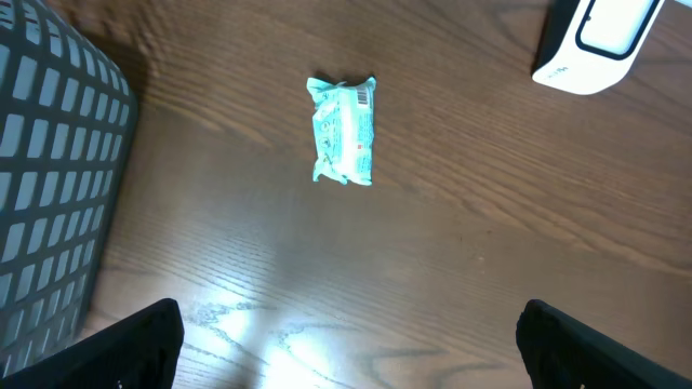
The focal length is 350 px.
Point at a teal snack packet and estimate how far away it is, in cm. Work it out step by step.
Pixel: (345, 129)
Opposite edges: (314, 130), (373, 130)
Span in the image = 373 − 314 = 59 px
Real span ≈ 6.7 cm
Depth = focal length × real span ÷ span in the image = 350 × 6.7 ÷ 59 = 39.7 cm
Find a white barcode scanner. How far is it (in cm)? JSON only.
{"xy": [600, 39], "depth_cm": 37.6}
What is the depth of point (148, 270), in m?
0.409
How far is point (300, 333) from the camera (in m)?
0.430
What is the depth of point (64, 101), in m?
0.250
